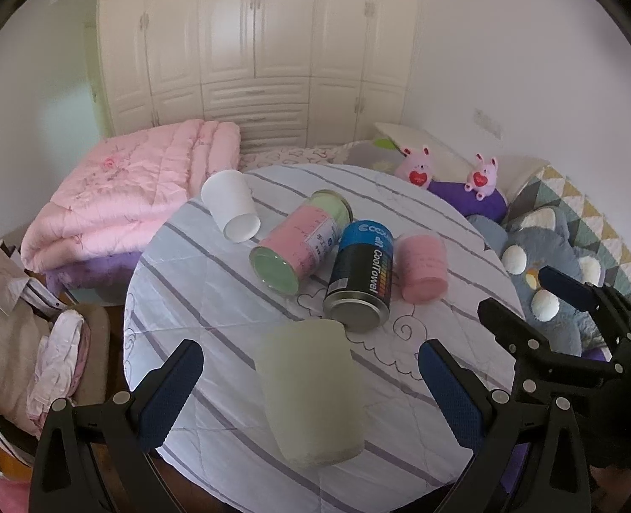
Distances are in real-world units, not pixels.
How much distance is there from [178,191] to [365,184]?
614 mm

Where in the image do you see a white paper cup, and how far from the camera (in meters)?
(230, 211), 0.307 meters

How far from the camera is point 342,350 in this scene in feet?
0.593

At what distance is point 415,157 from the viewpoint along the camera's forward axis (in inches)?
26.40

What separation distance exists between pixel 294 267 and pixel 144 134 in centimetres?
145.2

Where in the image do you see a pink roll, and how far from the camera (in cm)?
[422, 268], 26.2 cm

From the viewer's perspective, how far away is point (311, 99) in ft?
5.578

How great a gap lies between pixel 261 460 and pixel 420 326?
8.30 inches

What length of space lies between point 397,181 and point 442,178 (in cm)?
76.5

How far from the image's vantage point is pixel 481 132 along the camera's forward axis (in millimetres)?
1101

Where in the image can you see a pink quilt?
[133,200]

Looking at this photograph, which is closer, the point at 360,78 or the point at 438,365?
the point at 438,365

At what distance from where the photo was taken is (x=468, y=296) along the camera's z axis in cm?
29.7

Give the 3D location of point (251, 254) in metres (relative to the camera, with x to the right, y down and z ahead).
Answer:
(-0.067, -0.002, 0.269)

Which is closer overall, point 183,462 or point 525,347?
point 525,347

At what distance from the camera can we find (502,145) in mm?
978

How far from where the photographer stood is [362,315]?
23.3 centimetres

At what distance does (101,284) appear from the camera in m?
0.808

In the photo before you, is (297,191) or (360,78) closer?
(297,191)

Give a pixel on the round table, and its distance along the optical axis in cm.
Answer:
(213, 310), 26.3 cm

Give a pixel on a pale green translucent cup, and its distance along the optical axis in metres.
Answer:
(311, 390), 0.157 metres

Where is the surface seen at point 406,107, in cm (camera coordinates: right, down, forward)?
(74.1, -121.0, 176.3)
